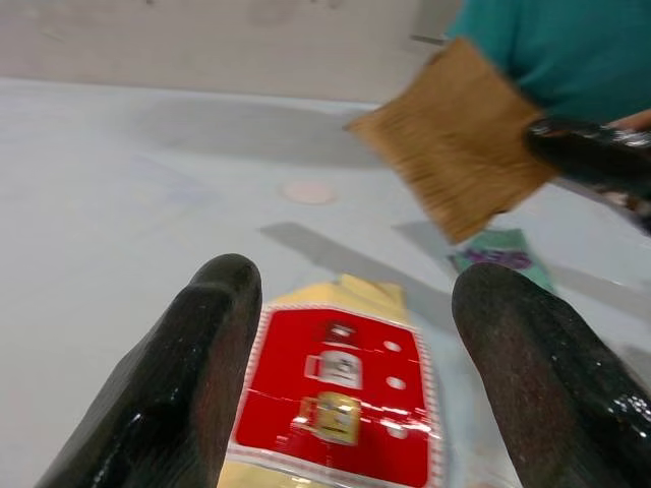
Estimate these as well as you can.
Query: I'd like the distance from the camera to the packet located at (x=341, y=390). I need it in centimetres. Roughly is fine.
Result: Roughly 17 centimetres.
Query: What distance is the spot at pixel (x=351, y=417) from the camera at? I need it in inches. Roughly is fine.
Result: Roughly 6 inches.
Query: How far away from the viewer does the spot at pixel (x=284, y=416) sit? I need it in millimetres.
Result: Roughly 155 millimetres.
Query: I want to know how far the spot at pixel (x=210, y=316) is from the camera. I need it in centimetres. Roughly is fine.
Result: Roughly 7 centimetres.
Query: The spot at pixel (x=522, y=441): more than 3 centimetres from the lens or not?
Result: Yes.
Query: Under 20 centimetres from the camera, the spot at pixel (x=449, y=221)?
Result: No.
